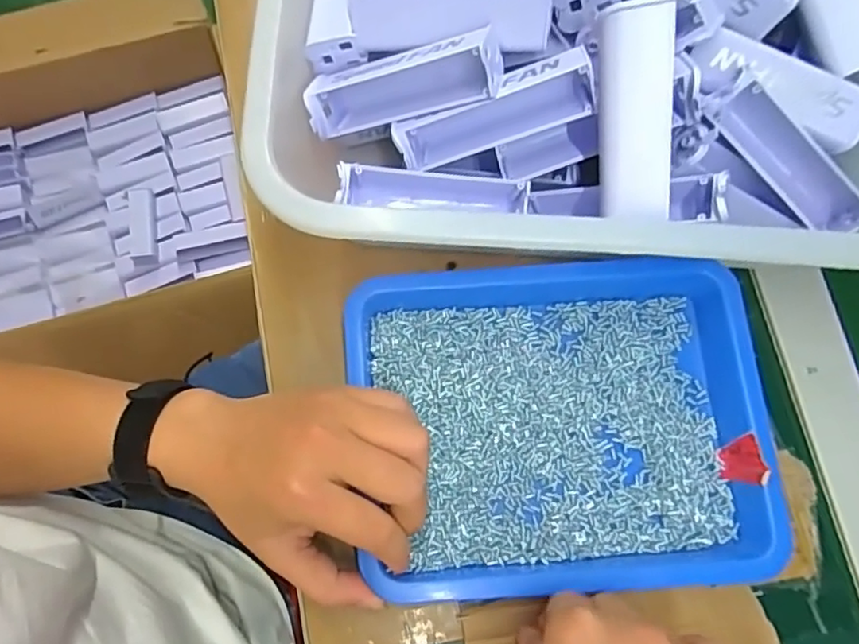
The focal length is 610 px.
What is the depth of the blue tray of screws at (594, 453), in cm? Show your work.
Edge pixels: (346, 378), (759, 378)
Real size ~ 22.5 cm
Apparent size = 759 - 346 = 413 px
Distance = focal length * real size / apparent size = 610 * 22.5 / 413 = 33.2 cm
